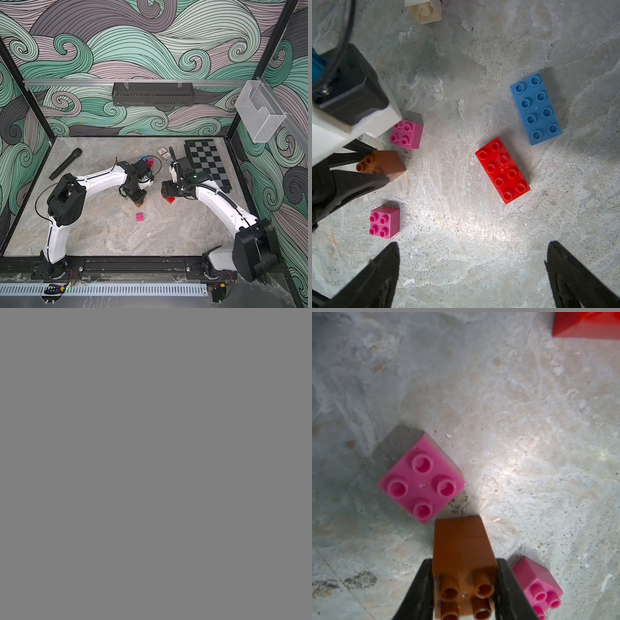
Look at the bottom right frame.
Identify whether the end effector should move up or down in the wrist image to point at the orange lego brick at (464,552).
Up.

